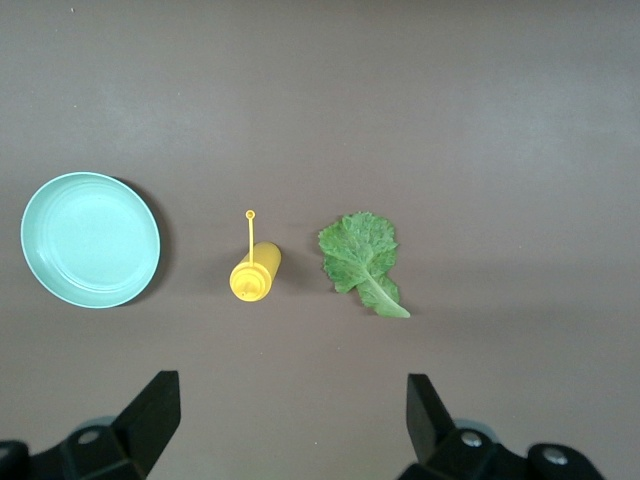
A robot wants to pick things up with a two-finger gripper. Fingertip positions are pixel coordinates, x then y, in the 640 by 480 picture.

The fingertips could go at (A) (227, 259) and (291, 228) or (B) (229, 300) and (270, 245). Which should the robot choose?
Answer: B

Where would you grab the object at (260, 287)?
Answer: [[230, 260], [277, 292]]

